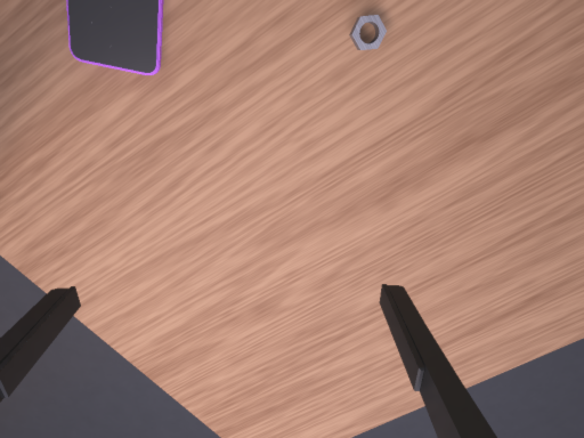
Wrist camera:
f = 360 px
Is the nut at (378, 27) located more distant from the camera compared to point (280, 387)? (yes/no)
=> no
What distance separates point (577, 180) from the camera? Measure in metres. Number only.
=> 0.38
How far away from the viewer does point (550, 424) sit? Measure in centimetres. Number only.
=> 160
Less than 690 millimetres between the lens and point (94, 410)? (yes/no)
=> no
